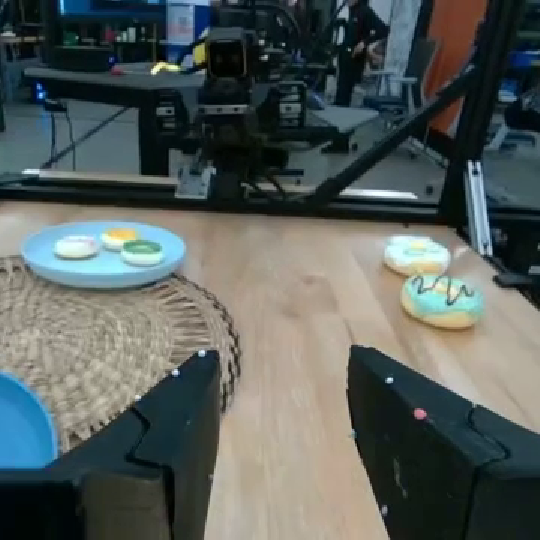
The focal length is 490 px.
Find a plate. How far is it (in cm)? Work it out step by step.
Position in the image: (99, 272)
Opposite edges: (23, 255), (183, 255)
Size in pixels = 183 - 23 = 160 px
True size ≈ 17.7 cm
Depth = focal length · true size / size in pixels = 490 · 17.7 / 160 = 54.2 cm
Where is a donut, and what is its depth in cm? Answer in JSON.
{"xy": [443, 302], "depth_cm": 48.9}
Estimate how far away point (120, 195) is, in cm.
75.6
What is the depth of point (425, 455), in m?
0.071
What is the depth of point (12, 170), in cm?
338.2
